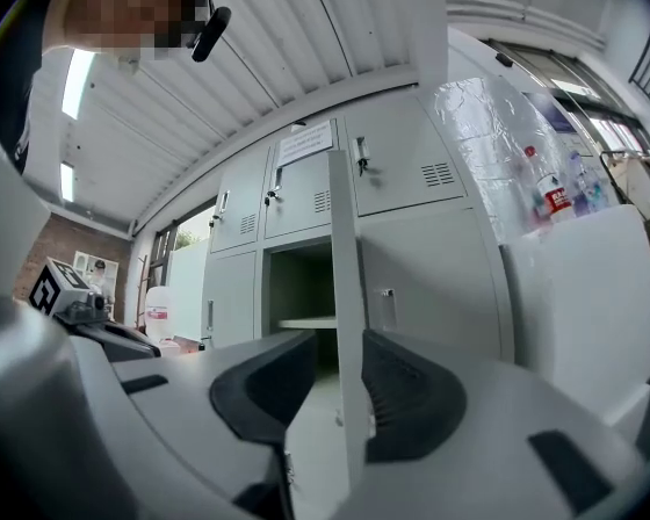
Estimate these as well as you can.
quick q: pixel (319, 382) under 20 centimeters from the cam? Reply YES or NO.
NO
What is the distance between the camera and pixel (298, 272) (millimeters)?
639 millimeters
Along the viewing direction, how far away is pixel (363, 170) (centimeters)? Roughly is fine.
42 centimeters
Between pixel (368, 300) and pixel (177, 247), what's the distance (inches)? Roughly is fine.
134 inches
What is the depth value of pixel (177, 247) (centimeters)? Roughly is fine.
251 centimeters
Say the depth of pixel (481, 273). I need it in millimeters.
273 millimeters
